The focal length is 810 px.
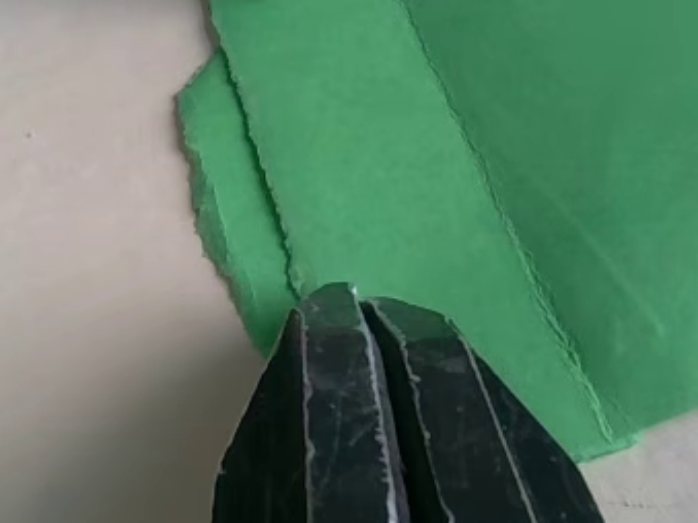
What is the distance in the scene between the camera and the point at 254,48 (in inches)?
5.28

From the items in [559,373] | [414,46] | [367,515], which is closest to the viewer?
[367,515]

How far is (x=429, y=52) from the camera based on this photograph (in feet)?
0.431

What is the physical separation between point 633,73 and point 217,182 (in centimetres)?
6.7

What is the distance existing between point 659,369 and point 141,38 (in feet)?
0.322

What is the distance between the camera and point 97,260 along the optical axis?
4.69 inches

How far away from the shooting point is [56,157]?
0.420ft

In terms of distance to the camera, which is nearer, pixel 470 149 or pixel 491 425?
pixel 491 425

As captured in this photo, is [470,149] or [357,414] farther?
[470,149]

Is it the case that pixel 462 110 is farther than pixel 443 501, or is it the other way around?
pixel 462 110

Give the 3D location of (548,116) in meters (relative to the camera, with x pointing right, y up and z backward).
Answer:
(0.030, 0.022, -0.123)

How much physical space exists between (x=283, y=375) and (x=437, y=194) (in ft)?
0.176

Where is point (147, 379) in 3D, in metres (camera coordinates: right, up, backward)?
(-0.028, -0.016, -0.110)

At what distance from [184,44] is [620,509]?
0.323 ft

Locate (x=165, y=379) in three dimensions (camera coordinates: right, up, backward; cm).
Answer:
(-2.5, -1.6, -11.0)

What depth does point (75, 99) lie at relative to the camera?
13.3 centimetres

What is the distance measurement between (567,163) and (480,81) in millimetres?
20

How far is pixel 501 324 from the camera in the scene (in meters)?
0.110

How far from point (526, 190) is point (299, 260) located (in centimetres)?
3.4

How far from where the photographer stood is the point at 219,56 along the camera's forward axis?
13.4 centimetres

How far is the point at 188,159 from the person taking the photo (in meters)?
0.126

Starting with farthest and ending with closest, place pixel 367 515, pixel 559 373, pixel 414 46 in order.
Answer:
pixel 414 46 → pixel 559 373 → pixel 367 515

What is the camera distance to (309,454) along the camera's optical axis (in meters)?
0.064
